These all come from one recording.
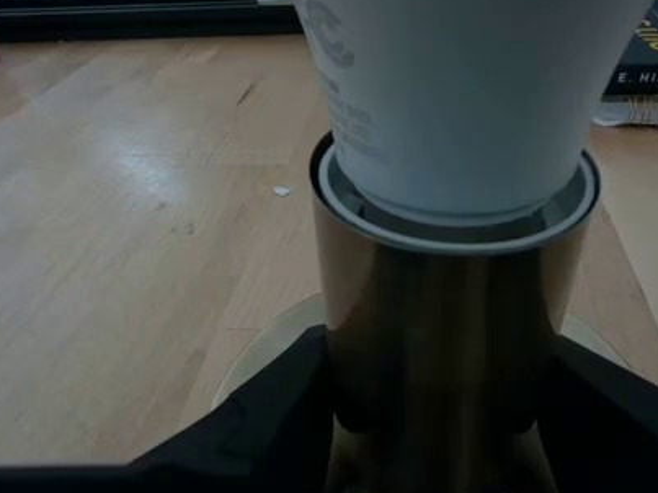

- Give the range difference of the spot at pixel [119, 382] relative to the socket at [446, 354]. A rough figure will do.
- around 78 mm
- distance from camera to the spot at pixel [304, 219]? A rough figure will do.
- around 202 mm
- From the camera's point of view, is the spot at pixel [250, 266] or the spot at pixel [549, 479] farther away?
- the spot at pixel [250, 266]
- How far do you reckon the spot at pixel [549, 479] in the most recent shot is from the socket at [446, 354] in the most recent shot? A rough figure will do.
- around 45 mm
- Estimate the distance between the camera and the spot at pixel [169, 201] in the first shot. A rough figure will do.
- around 222 mm
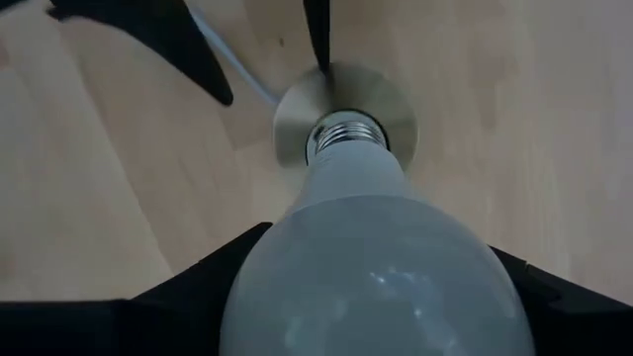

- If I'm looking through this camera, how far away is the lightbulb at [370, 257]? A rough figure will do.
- around 55 mm
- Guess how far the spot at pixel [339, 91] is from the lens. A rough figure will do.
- around 221 mm
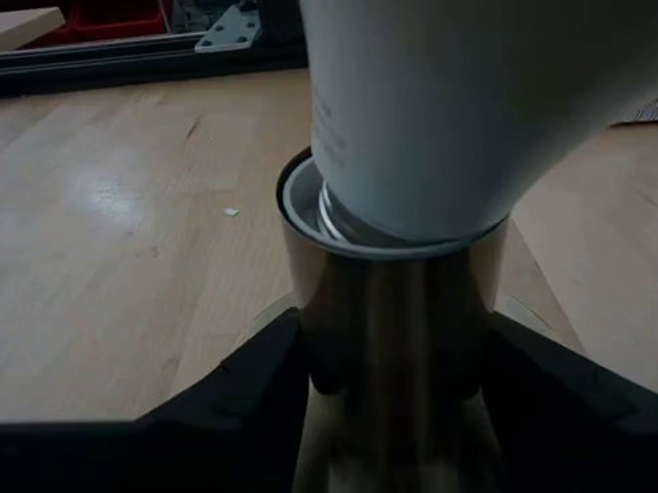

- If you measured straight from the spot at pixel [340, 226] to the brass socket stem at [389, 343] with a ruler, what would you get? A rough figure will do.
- around 22 mm
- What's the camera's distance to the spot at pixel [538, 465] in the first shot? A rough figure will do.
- around 97 mm
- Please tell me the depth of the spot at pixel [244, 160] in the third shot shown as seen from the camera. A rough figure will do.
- around 251 mm
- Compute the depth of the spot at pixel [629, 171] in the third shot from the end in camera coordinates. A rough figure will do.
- around 210 mm
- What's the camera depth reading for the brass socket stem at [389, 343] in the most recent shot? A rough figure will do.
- around 75 mm
